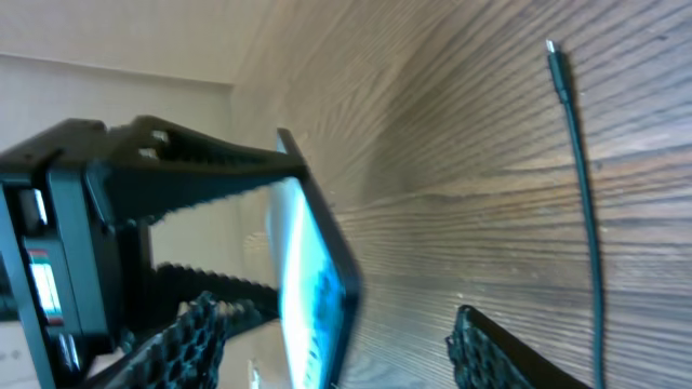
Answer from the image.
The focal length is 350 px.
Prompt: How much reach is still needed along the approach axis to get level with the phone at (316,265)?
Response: 0.027 m

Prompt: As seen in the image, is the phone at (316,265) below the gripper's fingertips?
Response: no

